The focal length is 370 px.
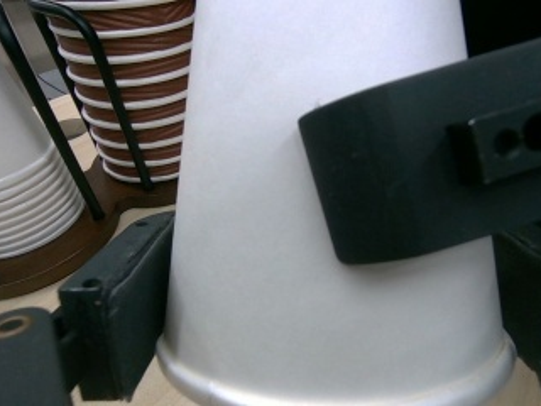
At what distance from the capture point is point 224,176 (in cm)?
6.4

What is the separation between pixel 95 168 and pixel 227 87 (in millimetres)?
259

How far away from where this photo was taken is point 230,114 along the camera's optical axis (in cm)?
6.2

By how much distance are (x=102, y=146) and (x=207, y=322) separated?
22.8 cm

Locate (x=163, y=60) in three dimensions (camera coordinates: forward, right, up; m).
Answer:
(0.222, -0.063, 0.085)

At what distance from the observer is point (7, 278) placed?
21.2cm

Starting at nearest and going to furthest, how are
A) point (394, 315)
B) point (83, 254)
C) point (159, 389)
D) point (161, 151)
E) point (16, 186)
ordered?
point (394, 315) < point (159, 389) < point (16, 186) < point (83, 254) < point (161, 151)

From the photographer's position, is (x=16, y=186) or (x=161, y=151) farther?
(x=161, y=151)

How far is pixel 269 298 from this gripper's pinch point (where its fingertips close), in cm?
5.6

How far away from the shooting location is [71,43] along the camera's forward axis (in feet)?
0.701

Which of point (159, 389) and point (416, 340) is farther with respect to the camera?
point (159, 389)

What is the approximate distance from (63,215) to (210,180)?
203 mm

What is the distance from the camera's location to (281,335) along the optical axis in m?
0.060

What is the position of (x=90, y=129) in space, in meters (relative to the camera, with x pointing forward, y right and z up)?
(0.264, -0.125, 0.051)

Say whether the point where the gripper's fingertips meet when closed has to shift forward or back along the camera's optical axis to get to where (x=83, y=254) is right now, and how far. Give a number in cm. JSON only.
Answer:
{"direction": "forward", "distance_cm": 11.4}

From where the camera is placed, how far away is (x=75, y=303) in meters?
0.064

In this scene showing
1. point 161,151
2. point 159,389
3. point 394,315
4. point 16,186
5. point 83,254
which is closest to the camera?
point 394,315

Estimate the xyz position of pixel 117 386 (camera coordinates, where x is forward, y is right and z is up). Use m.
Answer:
(0.069, -0.028, -0.033)

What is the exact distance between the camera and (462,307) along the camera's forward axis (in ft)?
0.197

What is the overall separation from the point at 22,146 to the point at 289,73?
7.80 inches

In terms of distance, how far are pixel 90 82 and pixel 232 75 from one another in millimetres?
196

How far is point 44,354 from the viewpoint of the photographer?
0.179ft

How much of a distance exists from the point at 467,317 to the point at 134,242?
6.6 centimetres

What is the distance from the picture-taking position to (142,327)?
0.243 ft

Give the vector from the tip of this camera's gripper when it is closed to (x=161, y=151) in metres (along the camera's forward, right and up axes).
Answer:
(0.139, -0.090, 0.042)

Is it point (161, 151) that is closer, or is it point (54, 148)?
point (54, 148)

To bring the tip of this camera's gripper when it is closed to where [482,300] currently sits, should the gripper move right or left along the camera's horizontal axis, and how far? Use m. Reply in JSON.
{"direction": "right", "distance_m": 0.020}
